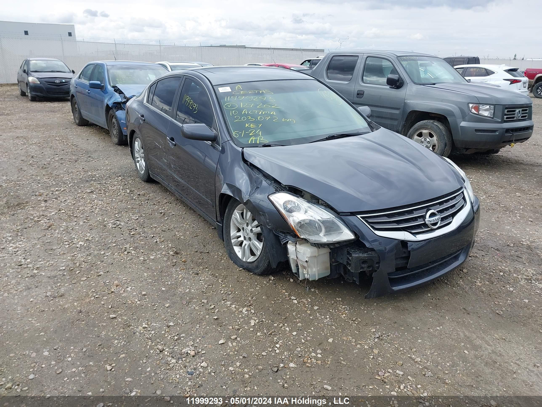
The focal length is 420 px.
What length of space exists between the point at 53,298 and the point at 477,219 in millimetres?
3476

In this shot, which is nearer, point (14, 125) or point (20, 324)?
point (20, 324)

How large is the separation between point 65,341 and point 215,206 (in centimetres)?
162

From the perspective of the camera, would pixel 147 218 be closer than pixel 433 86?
Yes

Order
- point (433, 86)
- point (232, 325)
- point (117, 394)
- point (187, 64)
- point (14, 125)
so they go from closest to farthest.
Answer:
point (117, 394) → point (232, 325) → point (433, 86) → point (14, 125) → point (187, 64)

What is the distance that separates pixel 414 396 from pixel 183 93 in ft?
11.9

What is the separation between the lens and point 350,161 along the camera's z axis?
10.9ft

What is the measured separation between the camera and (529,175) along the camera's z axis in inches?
264

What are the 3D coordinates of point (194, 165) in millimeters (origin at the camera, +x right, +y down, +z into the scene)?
(-757, -378, 4125)

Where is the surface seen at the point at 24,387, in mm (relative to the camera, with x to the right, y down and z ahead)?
(-1435, 1071, 2428)

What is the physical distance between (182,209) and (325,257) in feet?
8.69

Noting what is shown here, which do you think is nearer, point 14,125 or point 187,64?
point 14,125

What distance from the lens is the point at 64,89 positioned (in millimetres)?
16047

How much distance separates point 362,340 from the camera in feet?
9.22

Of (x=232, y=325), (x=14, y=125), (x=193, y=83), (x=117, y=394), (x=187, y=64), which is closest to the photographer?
(x=117, y=394)

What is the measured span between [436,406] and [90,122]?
10.8 m

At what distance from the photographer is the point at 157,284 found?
11.5 feet

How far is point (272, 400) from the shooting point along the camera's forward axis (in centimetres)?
235

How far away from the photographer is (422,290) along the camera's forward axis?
10.9 feet

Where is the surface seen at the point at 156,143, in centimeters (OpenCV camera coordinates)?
(-138, -73, 505)

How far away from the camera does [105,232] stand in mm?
4512

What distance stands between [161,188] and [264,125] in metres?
2.62

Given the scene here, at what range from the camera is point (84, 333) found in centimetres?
289
